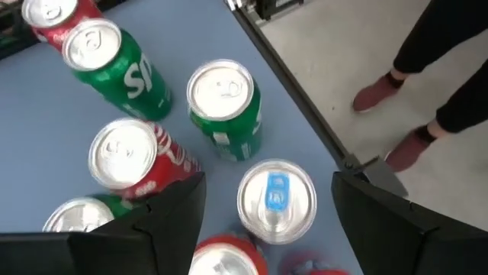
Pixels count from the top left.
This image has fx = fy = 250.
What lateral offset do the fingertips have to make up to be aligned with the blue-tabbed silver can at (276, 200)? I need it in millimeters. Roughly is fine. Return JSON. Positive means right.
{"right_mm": 9}
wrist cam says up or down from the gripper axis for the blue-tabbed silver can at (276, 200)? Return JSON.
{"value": "down"}
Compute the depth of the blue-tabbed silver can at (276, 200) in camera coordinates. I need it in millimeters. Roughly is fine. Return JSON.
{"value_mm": 159}
